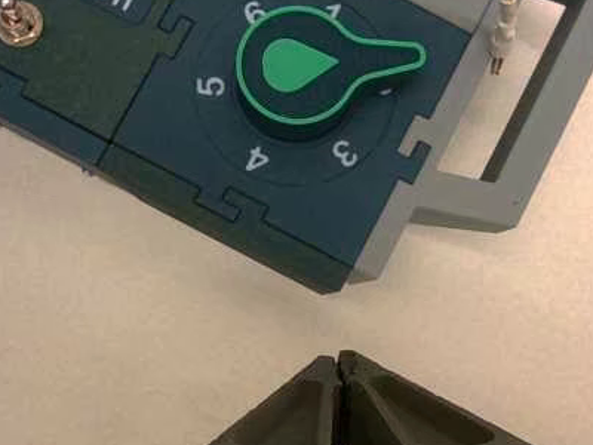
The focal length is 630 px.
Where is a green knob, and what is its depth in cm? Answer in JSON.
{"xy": [309, 71], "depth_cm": 21.2}
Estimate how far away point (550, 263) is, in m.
0.320
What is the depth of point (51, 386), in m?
0.308
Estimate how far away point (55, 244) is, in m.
0.312
